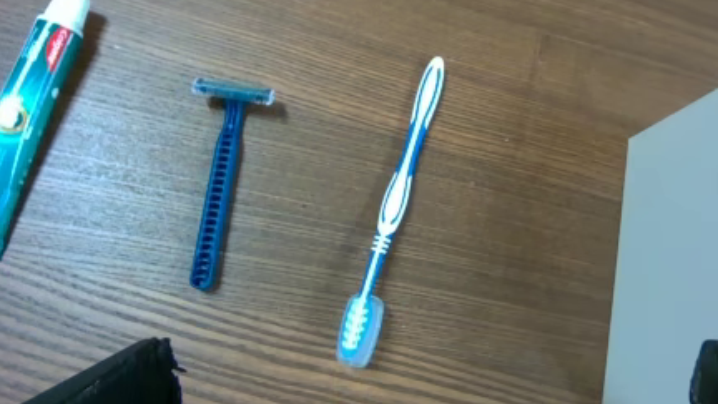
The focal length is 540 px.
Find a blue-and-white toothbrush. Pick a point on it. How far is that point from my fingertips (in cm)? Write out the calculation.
Where the fingertips would meet: pixel (430, 367), depth: about 9.5 cm
Blue-and-white toothbrush: pixel (363, 316), depth: about 27.6 cm
Forward = object depth - fingertip depth = 27.6 - 9.5 = 18.1 cm
Right of the fingertips: about -3.6 cm
Down from the fingertips: about 3.8 cm
Straight-line distance = sqrt(forward^2 + right^2 + down^2) = sqrt(18.1^2 + (-3.6)^2 + 3.8^2) = 18.8 cm
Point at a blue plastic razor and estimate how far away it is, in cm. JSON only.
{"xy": [241, 97], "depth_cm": 29.6}
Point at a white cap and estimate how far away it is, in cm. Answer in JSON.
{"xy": [67, 7], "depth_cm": 28.4}
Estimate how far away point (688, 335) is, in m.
0.25
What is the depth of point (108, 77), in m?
0.30
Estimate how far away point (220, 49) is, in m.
0.32
